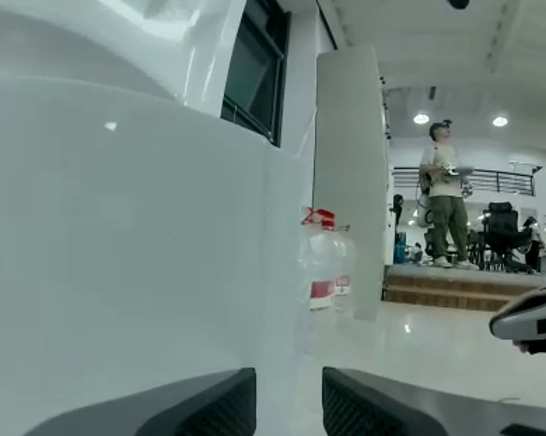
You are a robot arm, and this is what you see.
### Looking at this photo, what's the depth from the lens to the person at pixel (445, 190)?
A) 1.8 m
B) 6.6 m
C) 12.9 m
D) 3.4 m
A)

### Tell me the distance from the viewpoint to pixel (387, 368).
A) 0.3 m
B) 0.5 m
B)

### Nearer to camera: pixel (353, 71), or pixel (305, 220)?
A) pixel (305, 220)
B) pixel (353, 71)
A)

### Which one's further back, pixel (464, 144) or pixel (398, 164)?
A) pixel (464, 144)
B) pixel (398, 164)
B)

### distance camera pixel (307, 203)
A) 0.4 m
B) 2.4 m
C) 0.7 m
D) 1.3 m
D)

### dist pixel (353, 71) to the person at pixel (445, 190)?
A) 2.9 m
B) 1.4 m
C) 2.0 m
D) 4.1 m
B)

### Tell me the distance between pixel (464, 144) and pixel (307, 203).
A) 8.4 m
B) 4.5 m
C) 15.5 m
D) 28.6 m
B)

